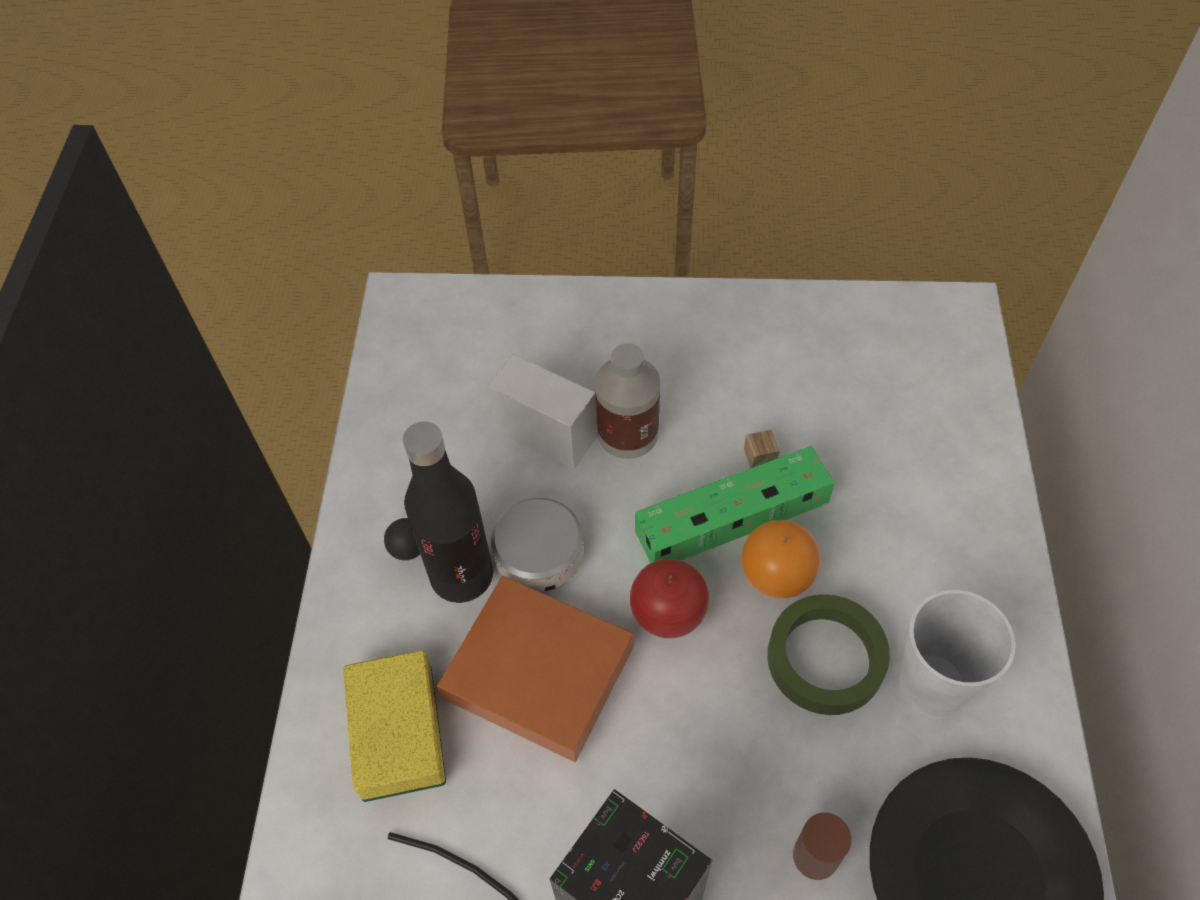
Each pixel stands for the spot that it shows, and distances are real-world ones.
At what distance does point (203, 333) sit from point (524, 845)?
1.593 metres

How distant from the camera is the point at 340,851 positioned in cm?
91.1

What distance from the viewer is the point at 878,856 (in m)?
0.881

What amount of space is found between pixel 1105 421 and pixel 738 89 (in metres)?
1.654

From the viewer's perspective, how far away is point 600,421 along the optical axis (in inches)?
42.58

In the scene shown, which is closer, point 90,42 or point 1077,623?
point 1077,623

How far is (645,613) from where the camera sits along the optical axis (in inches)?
38.02

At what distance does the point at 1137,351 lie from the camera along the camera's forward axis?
106.4 centimetres

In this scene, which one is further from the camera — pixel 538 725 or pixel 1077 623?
pixel 1077 623

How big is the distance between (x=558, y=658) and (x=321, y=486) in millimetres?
1157

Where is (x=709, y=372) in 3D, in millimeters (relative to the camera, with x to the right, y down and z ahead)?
(114, -81, 1165)

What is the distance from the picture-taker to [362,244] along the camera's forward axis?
7.662ft

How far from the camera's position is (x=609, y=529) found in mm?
1067

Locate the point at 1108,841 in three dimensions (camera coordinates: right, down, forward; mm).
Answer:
(503, 387, 1104)

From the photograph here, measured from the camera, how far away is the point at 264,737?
1646 mm

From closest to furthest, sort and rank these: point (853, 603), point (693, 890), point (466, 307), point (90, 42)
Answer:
1. point (693, 890)
2. point (853, 603)
3. point (466, 307)
4. point (90, 42)

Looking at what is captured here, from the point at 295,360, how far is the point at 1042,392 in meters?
1.409
